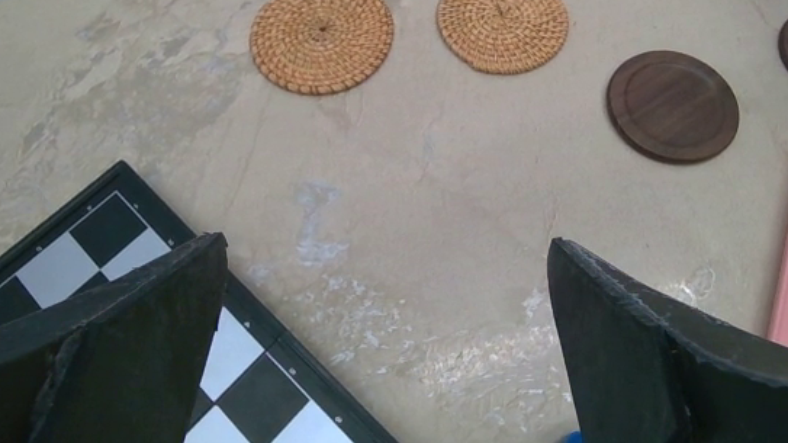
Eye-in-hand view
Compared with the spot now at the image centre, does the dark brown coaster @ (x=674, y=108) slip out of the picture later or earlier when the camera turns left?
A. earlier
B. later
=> A.
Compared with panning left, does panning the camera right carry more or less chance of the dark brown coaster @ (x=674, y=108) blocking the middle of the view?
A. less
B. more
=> B.
